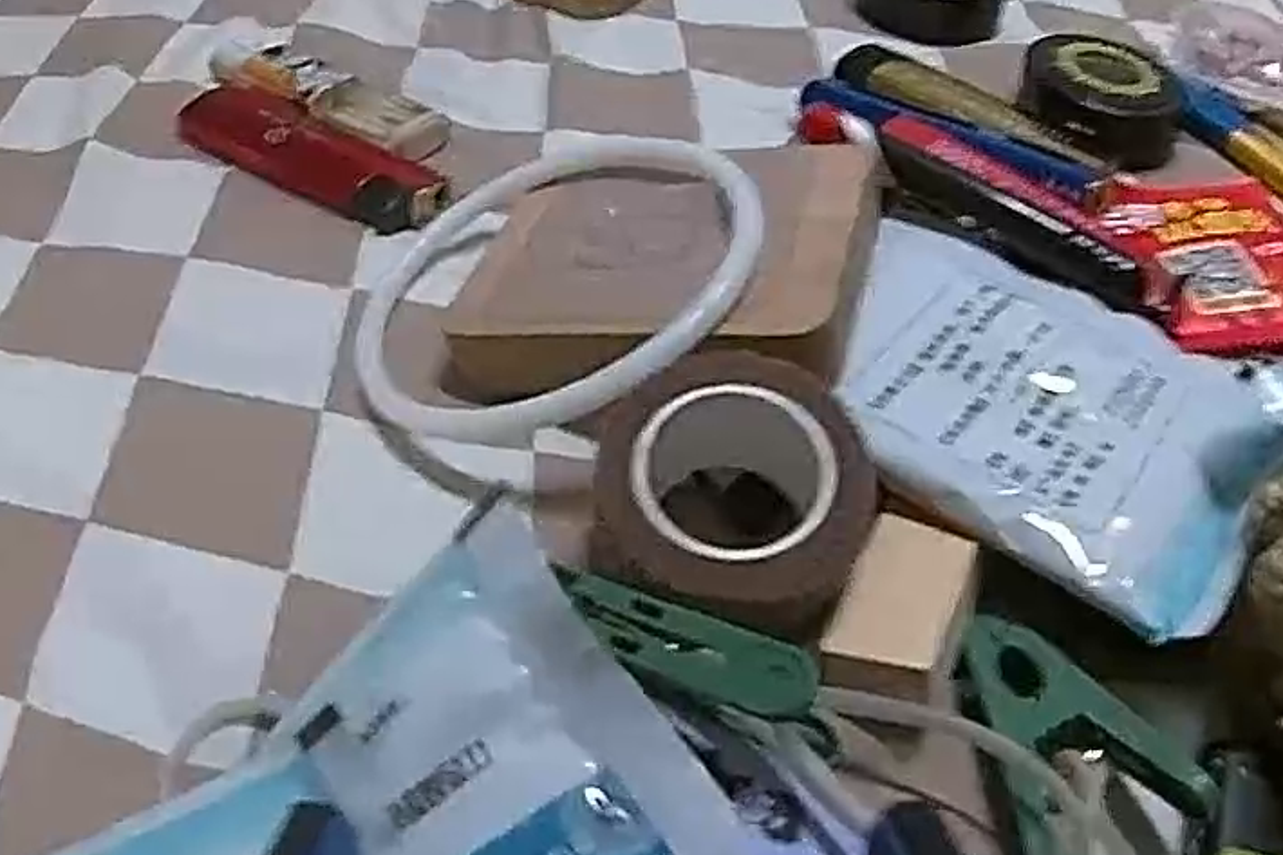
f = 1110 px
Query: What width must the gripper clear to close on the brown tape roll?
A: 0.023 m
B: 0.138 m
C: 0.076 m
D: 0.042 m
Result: D
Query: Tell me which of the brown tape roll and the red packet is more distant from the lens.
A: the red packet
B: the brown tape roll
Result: A
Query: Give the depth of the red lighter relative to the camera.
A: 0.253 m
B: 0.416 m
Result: A
